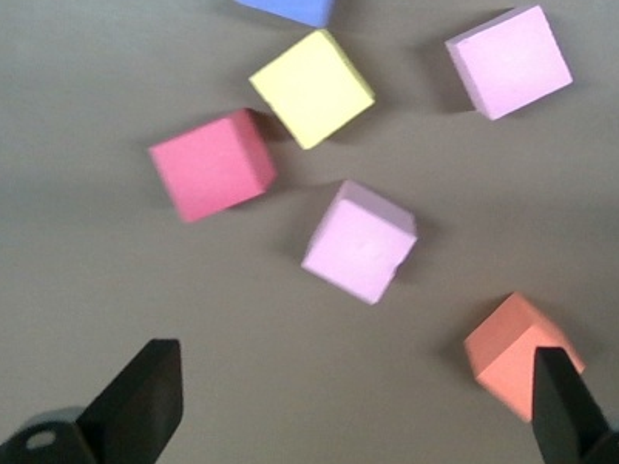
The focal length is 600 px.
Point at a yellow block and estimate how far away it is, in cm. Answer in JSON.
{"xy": [309, 85], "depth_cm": 41.1}
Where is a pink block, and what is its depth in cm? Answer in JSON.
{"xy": [508, 59], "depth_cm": 40.8}
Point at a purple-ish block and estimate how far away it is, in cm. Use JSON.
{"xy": [365, 236], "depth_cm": 43.4}
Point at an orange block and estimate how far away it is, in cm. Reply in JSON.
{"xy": [502, 344], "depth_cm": 46.5}
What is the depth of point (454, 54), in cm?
44.0
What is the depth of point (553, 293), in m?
0.513
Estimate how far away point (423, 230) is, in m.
0.497
